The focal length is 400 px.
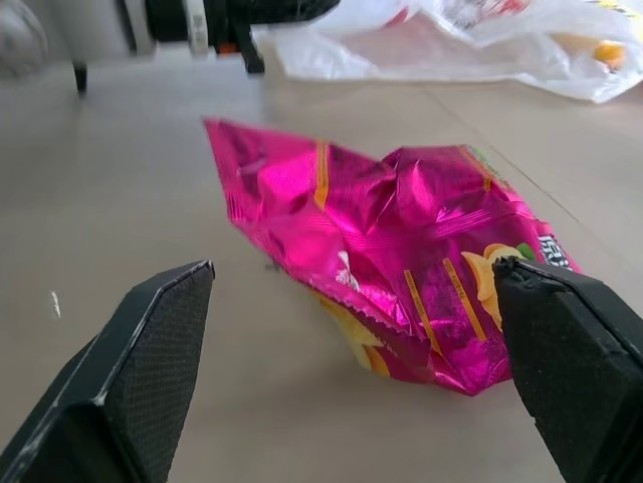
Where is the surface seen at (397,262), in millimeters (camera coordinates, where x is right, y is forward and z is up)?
(33, 163, -9)

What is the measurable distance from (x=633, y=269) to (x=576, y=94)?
0.226 m

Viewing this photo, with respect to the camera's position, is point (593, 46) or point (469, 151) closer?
point (469, 151)

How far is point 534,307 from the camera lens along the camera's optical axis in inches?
3.10

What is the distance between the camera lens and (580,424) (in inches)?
2.59

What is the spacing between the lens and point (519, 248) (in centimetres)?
15.5

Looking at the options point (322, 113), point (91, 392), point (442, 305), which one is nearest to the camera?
point (91, 392)

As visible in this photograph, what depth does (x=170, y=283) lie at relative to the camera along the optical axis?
3.10 inches

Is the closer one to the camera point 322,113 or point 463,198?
point 463,198

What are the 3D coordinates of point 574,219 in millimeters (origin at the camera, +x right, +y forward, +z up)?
(162, 246, 13)

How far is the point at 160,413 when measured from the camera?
68 mm

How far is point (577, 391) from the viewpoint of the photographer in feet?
0.218

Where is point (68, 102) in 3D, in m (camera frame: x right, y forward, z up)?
(-0.186, 0.294, 0.104)

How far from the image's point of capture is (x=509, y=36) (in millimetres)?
385

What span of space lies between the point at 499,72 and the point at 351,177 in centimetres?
30.0

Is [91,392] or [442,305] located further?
[442,305]

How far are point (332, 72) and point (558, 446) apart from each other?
0.352 metres

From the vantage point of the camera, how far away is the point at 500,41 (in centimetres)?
39.5

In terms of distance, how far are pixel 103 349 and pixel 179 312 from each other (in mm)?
18

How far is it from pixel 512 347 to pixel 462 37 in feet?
1.305

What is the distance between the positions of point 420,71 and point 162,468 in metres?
0.394

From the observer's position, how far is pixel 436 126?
321mm

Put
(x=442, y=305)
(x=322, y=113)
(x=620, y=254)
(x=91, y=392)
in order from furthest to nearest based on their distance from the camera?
1. (x=322, y=113)
2. (x=620, y=254)
3. (x=442, y=305)
4. (x=91, y=392)
